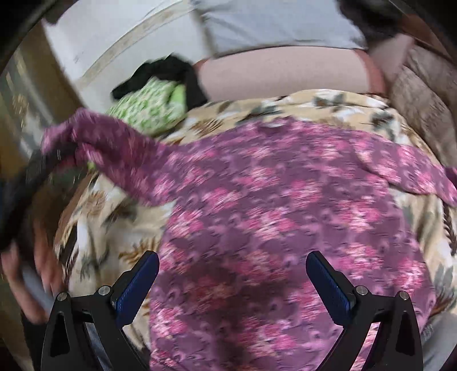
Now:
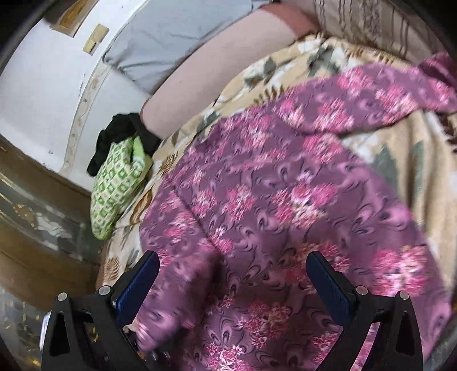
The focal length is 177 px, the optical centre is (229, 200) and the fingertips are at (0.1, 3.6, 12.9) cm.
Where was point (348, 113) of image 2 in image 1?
[398, 173]
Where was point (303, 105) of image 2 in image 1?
[374, 151]
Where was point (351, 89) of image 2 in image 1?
[403, 159]
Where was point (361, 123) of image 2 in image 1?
[402, 184]
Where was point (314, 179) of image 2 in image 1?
[373, 203]
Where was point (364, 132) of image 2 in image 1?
[402, 190]
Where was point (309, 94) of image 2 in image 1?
[379, 146]
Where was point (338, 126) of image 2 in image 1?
[391, 178]
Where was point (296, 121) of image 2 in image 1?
[365, 158]
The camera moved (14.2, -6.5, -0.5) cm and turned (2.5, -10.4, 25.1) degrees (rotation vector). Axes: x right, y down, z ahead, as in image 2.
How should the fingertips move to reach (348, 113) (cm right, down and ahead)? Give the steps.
Same point in image 1: (398, 173)
Lens distortion: too large to triangulate
Depth: about 15.8 cm
Right of the camera: about 14.5 cm
Down from the camera: about -10.6 cm
From the fingertips = (right, down, depth) - fingertips = (14.5, -10.6, 15.8) - (0.1, 3.6, 12.9) = (14.4, -14.2, 2.9) cm
Would closing now pinch that exact spot? no
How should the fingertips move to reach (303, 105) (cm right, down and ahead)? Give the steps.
Same point in image 1: (374, 151)
Lens distortion: too large to triangulate
Depth: about 20.7 cm
Right of the camera: about 10.5 cm
Down from the camera: about -13.4 cm
From the fingertips = (right, down, depth) - fingertips = (10.5, -13.4, 20.7) - (0.1, 3.6, 12.9) = (10.4, -17.0, 7.8) cm
Would closing now pinch that exact spot? no
